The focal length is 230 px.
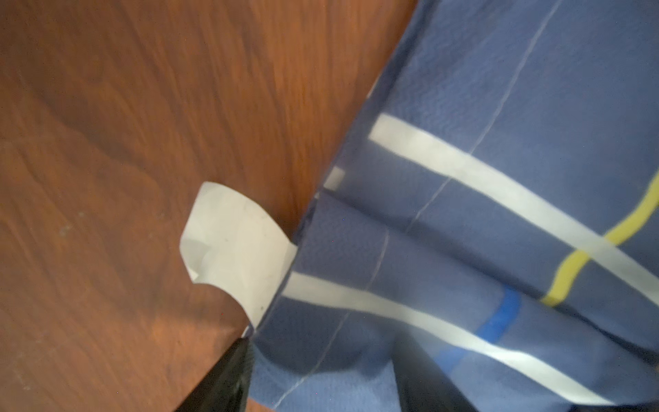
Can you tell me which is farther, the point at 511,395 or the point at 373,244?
the point at 511,395

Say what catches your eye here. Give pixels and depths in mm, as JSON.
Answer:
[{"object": "white label", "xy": [234, 250], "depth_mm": 88}]

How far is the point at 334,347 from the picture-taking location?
0.090 m

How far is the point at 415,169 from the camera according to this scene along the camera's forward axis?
0.255ft

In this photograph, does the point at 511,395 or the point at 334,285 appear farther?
the point at 511,395

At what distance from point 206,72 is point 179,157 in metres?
0.027

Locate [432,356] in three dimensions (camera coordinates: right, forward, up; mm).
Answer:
(45, 97, -59)

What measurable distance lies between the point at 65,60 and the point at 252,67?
2.08 inches

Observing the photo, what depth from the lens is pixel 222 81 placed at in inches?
2.76

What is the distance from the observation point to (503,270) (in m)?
0.092

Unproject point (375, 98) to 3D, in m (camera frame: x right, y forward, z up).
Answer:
(0.015, 0.072, 0.032)

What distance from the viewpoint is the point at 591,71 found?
2.65 inches

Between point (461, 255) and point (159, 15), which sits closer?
point (159, 15)

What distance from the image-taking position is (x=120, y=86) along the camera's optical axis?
0.069 metres

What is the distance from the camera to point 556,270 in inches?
3.67

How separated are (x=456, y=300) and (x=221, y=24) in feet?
0.376

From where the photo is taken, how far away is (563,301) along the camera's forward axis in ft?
0.323

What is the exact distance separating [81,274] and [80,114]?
0.195 feet
